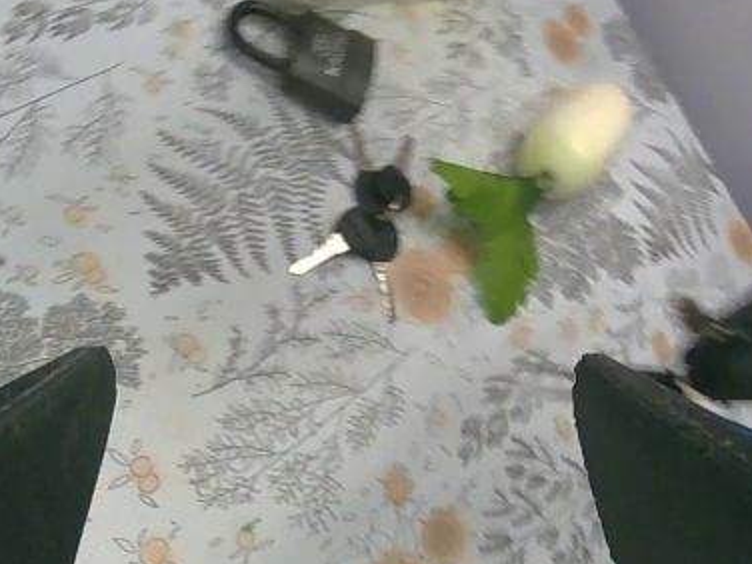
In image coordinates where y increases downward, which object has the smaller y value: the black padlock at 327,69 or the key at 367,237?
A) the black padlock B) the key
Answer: A
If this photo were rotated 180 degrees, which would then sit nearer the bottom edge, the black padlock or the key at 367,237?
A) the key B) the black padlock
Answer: B
